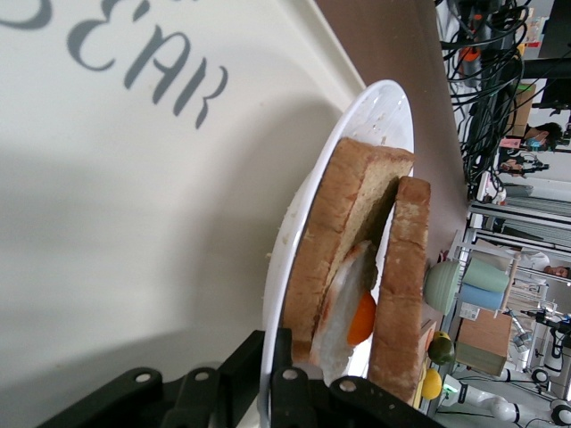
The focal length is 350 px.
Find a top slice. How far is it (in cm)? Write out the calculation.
Pixel: (401, 285)
Endpoints: (380, 287), (422, 292)
Apparent span = √((422 − 380)² + (292 − 287)²) = 42 px
True span ≈ 2.1 cm
Depth = focal length × true span ÷ apparent span = 350 × 2.1 ÷ 42 = 17.5 cm
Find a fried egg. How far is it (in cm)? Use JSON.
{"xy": [359, 319], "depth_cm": 19.0}
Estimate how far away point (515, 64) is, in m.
0.665
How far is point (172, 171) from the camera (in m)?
0.135
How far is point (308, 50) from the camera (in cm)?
19.2
